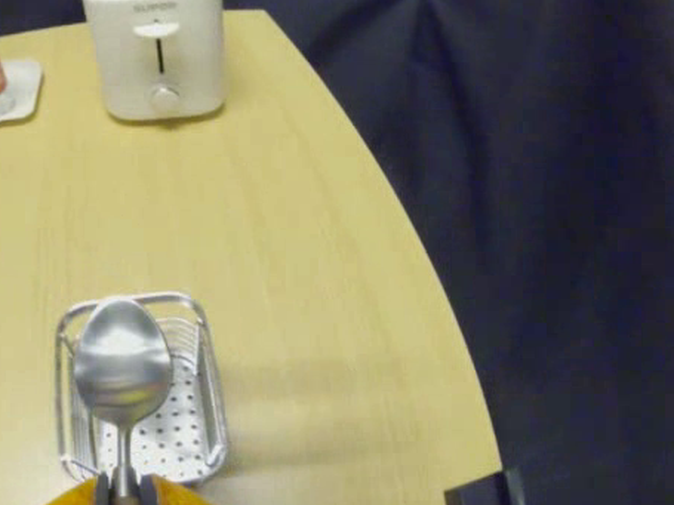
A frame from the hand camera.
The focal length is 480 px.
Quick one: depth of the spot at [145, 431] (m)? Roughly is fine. 0.26
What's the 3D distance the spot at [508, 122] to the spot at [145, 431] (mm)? 748
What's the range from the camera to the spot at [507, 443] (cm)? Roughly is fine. 90
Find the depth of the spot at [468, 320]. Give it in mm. 972
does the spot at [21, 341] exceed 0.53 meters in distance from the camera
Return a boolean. False
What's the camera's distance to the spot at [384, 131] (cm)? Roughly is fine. 106
